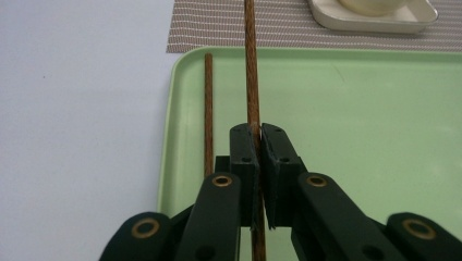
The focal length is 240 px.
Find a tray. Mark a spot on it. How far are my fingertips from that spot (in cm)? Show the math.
Where the fingertips would meet: at (253, 144), depth: about 11.2 cm
Tray: at (416, 15), depth: about 29.1 cm
Ahead = object depth - fingertip depth = 29.1 - 11.2 = 17.9 cm
Right of the fingertips: about 22.1 cm
Down from the fingertips: about -14.9 cm
Distance = sqrt(ahead^2 + right^2 + down^2) = sqrt(17.9^2 + 22.1^2 + (-14.9)^2) = 32.1 cm
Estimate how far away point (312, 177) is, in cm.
7.3
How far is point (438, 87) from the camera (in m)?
0.229
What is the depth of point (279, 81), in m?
0.216
